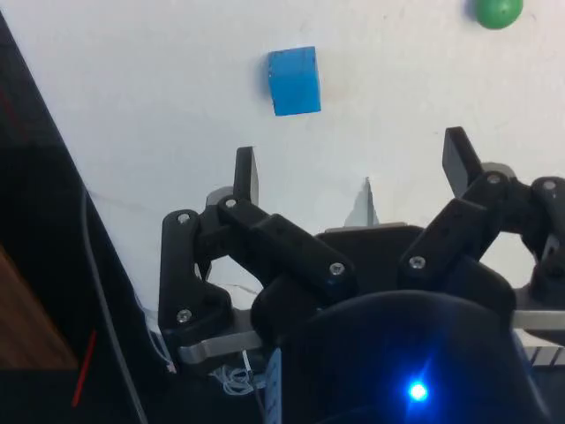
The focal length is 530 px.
The distance between the lens and pixel (312, 115) is 63.1 cm.
The 3D distance between the blue cube at (293, 81) and pixel (48, 102) comes to 29.5 cm.
Between the blue cube at (293, 81) and pixel (76, 152), the one that lies farther from the camera is pixel (76, 152).
Of pixel (81, 87) and pixel (119, 342), the one in front from the camera's view is pixel (81, 87).
The distance from the camera to pixel (48, 102) is 62.6 cm.
The direct distance between pixel (119, 342) and pixel (81, 87) works out to 73.6 cm.
The front-to-back separation from pixel (513, 251) back to pixel (6, 185) is 78.8 cm.
